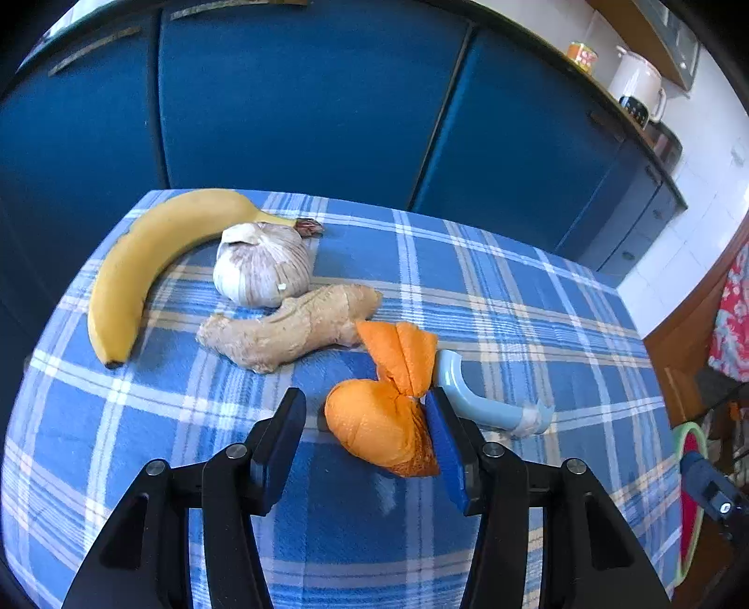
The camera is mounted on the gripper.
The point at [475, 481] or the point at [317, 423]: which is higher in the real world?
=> point at [475, 481]
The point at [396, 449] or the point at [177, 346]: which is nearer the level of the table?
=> point at [177, 346]
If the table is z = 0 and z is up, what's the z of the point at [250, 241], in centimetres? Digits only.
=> 3.3
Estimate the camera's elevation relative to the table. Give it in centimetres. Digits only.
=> 12.7
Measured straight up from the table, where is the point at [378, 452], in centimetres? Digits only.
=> 2.2
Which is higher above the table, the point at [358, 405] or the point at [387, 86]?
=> point at [387, 86]
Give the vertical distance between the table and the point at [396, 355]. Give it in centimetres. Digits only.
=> 2.3
